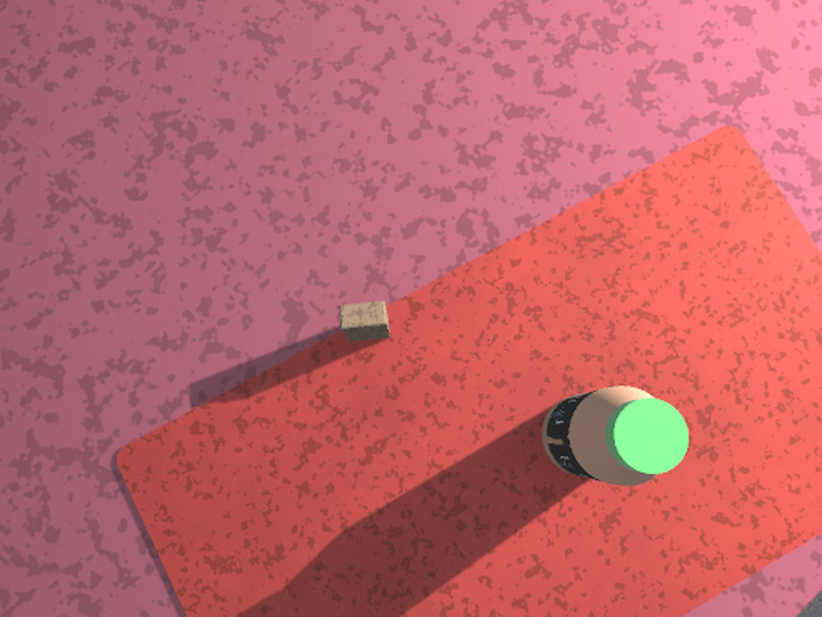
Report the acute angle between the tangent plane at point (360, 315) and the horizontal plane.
0°
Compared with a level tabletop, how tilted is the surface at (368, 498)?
0°
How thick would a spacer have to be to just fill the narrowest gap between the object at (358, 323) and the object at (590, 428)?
10 cm
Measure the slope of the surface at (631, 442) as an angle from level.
0°
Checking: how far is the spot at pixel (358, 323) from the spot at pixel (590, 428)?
12 cm
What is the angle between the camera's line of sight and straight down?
10°
